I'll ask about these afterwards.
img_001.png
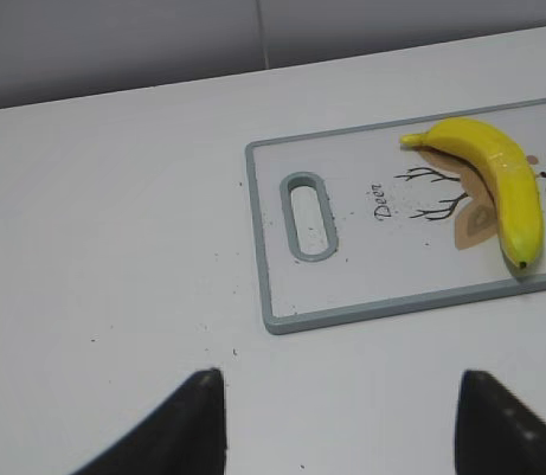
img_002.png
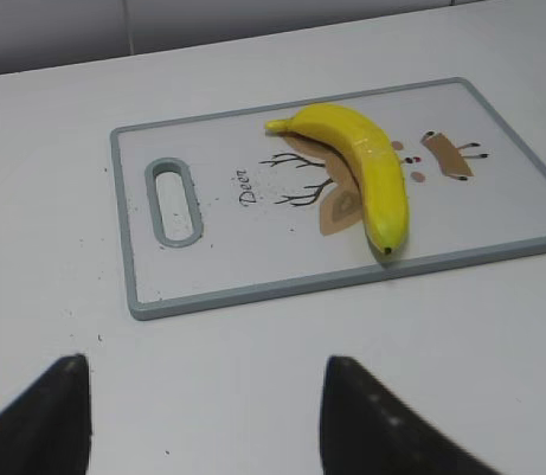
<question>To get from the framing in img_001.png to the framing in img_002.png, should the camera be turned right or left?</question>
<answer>right</answer>
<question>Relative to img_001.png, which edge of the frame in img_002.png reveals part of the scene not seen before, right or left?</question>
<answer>right</answer>
